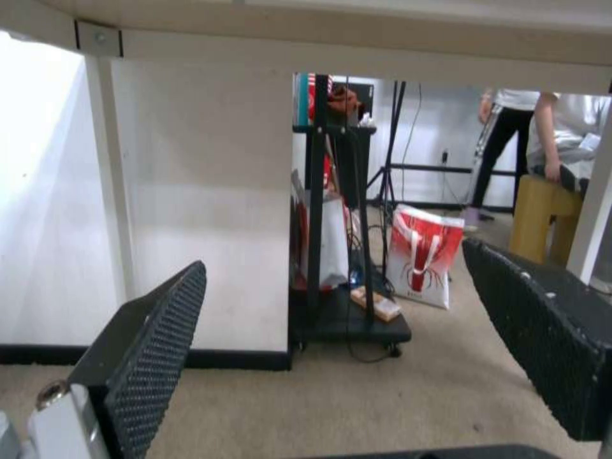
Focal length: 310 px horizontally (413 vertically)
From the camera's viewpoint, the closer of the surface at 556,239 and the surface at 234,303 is the surface at 234,303.
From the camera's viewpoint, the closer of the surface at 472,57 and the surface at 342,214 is the surface at 472,57.
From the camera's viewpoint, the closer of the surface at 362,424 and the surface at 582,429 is the surface at 582,429.
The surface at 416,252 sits 131.6 centimetres from the camera.
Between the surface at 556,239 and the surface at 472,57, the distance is 186.0 centimetres.
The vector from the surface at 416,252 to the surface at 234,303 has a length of 79.2 centimetres.
